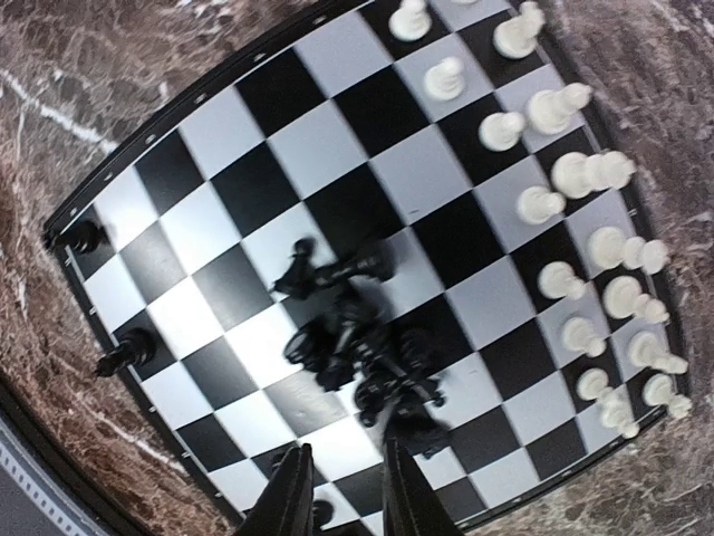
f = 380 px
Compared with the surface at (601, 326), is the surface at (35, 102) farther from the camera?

yes

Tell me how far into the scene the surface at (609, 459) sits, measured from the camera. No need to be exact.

18 cm

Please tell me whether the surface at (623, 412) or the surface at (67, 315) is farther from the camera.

the surface at (67, 315)

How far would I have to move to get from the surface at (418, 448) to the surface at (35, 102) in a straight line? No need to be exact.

31 cm

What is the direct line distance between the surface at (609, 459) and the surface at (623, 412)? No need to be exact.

6 cm

